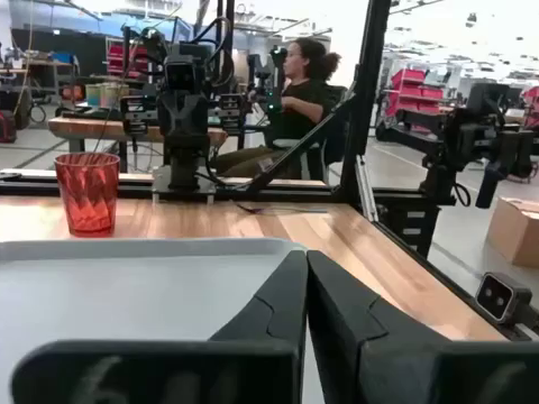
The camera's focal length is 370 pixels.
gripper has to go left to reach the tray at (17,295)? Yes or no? Yes
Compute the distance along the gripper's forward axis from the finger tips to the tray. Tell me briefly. 24.1 cm along the approach axis.
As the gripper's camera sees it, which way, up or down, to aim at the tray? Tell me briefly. Down.
